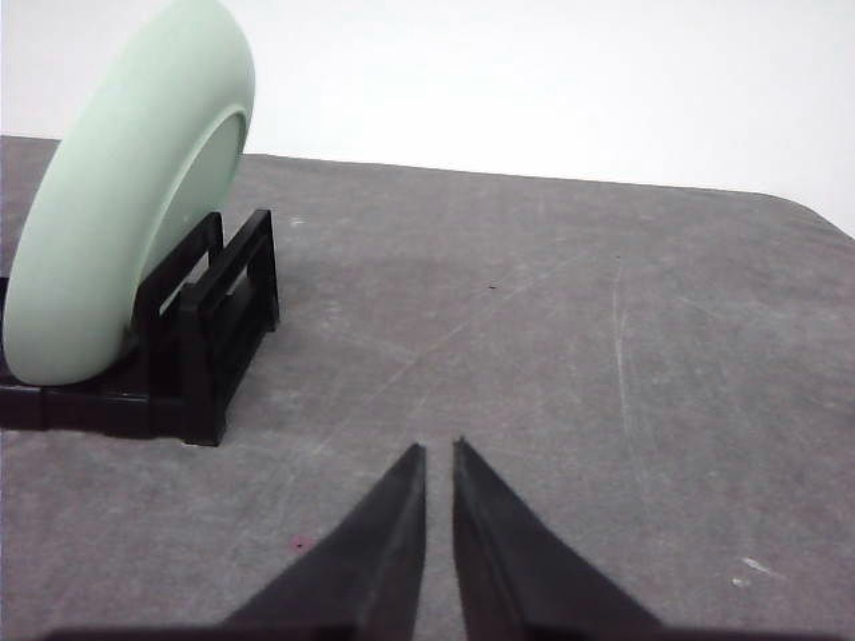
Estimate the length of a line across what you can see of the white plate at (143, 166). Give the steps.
Physical span: about 17.4 cm
Edges: (11, 370), (237, 25)
Apparent span = sqrt((237 - 11)^2 + (370 - 25)^2) = 412 px
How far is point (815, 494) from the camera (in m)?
0.299
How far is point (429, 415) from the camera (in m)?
0.328
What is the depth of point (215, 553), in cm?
24.6
